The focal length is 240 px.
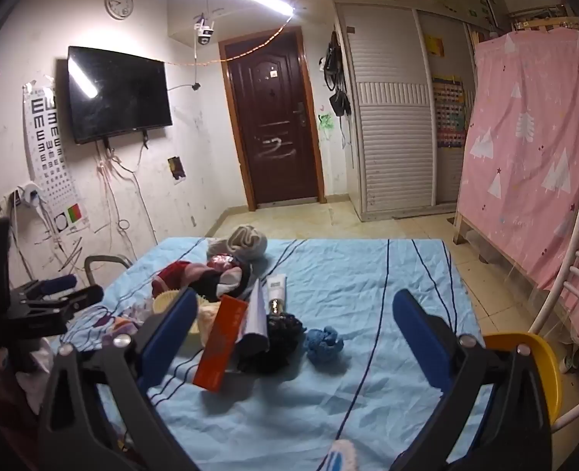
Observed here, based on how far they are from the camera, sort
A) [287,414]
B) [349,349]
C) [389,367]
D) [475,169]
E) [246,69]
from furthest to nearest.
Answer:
1. [246,69]
2. [475,169]
3. [349,349]
4. [389,367]
5. [287,414]

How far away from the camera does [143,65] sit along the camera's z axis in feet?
3.511

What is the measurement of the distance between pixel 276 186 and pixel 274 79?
1.228m

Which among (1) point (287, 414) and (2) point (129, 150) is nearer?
(1) point (287, 414)

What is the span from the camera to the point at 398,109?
1.608 metres

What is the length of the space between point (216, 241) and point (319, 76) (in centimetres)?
236.6

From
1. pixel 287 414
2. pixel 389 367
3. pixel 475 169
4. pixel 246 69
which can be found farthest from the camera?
pixel 246 69

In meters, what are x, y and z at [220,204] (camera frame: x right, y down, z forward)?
(-0.809, -0.362, 2.674)

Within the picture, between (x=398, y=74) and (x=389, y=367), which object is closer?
(x=389, y=367)

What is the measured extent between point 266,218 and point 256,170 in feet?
1.881

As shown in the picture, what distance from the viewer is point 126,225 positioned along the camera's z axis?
115.6 centimetres

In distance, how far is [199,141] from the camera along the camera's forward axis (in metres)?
2.183

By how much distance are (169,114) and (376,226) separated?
1.971 m

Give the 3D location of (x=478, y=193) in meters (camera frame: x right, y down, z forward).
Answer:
(1.224, -0.264, 1.156)

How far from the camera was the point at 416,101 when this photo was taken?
1554 mm

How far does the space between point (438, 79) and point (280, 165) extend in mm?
1924

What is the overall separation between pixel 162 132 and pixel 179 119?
0.331m

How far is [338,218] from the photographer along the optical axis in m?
2.243

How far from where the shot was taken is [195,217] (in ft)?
6.717

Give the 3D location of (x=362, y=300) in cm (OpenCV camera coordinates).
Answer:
(8.8, 7.9, 27.0)

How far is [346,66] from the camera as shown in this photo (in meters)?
1.497

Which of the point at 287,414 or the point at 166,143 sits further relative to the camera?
the point at 166,143

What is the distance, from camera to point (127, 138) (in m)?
1.133
